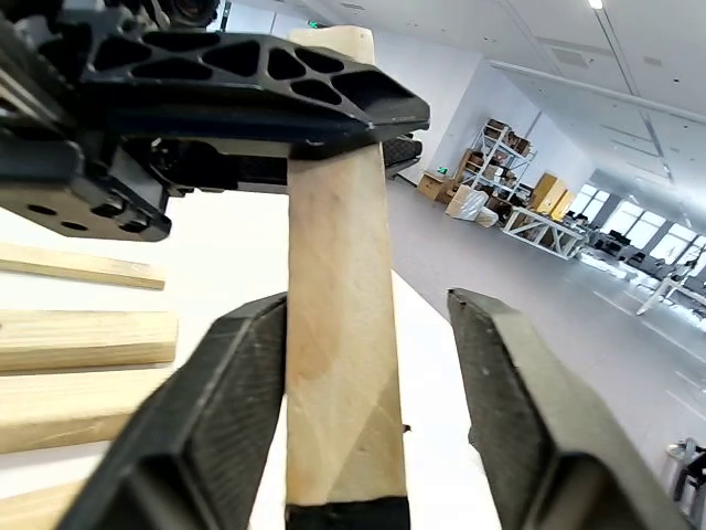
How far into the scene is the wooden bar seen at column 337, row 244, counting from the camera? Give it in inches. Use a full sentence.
In camera coordinates, the wooden bar seen at column 337, row 244 has a depth of 3.5 inches.

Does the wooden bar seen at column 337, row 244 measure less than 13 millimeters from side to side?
No

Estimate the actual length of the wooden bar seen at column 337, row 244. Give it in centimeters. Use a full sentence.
In real life, the wooden bar seen at column 337, row 244 is about 8.4 centimeters long.

